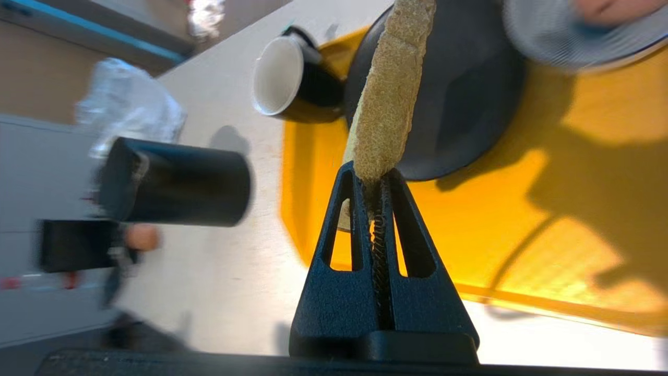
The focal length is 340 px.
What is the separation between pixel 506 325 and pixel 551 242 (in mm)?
85

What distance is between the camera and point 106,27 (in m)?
2.313

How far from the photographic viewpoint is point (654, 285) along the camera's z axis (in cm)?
23.6

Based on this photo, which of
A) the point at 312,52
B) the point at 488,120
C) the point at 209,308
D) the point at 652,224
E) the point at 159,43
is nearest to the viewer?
the point at 652,224

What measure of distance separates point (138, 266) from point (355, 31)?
31.09 inches

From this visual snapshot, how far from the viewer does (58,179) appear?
1661mm

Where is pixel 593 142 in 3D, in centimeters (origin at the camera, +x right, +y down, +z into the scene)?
(20.8, -3.7, 26.5)

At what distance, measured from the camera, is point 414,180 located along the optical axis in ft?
1.160

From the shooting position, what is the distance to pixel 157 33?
8.199 feet

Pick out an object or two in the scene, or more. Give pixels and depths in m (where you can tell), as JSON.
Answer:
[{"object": "bread", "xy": [391, 89], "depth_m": 0.116}, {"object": "striped bowl", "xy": [580, 37], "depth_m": 0.250}, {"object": "brown egg", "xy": [610, 4]}]

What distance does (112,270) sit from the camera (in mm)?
974

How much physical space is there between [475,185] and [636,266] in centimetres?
13.3

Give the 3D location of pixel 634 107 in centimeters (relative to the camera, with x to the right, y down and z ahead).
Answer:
(22.9, -6.2, 25.0)

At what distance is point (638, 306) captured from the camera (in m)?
0.240

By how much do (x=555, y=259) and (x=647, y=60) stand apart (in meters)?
0.166

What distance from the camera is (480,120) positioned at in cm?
30.8

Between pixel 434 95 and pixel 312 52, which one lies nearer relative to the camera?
pixel 434 95

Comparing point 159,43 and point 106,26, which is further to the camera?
point 159,43
